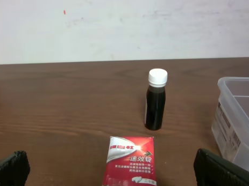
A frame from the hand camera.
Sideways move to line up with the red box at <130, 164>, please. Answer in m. Looks like 0.031 m right.
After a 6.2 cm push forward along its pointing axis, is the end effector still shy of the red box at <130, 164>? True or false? True.
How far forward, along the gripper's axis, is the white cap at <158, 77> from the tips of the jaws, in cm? Around 19.4 cm to go.
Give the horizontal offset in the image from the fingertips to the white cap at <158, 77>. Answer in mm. About 82 mm right, I think.
